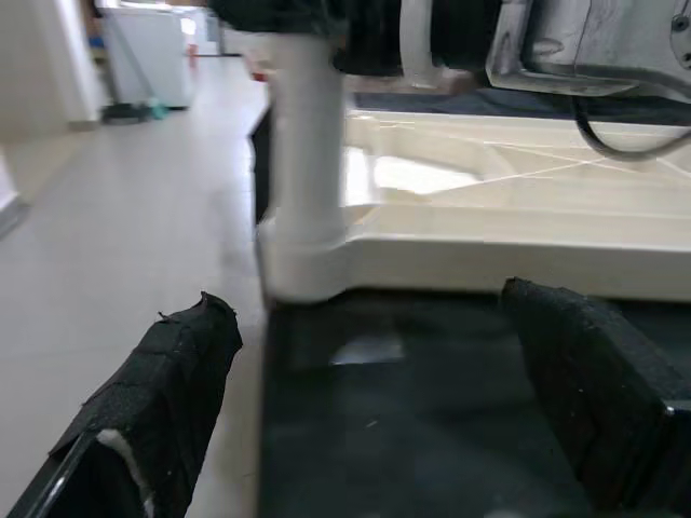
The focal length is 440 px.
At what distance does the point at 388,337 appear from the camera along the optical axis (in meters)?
0.23

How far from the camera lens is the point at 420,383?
0.20m

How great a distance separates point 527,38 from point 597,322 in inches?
5.29

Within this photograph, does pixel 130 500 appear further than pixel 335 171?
No

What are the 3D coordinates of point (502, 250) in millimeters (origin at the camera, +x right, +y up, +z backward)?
(86, 3, -244)

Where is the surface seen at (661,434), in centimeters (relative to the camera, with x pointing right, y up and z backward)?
(4.3, -2.4, -6.0)

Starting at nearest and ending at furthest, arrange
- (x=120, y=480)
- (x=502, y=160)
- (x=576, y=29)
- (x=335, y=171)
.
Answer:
(x=120, y=480), (x=576, y=29), (x=335, y=171), (x=502, y=160)

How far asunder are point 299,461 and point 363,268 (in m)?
0.12

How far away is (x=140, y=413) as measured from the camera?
0.206 feet

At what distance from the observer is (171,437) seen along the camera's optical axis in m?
0.07

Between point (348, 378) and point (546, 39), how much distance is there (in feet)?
0.53

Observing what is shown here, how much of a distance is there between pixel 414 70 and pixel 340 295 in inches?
4.98

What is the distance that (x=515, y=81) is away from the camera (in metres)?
0.18

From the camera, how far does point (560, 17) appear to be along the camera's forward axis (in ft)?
0.52

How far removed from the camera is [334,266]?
247mm

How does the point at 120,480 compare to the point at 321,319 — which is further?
the point at 321,319

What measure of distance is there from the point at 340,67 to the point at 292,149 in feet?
0.15

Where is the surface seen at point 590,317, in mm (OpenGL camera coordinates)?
(42, -10, -76)

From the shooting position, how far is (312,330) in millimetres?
231

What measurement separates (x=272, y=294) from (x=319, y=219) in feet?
0.17

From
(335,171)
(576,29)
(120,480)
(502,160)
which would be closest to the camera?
(120,480)

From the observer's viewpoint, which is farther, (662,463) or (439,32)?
(439,32)

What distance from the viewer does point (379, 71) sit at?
0.663 feet
